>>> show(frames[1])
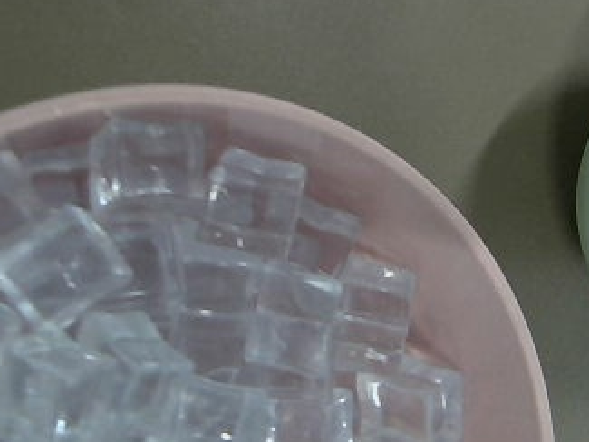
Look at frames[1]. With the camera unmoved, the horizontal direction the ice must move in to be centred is right.
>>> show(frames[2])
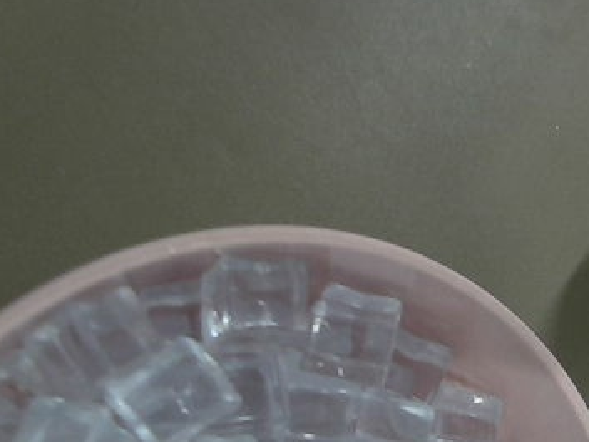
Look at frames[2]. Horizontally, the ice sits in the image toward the left.
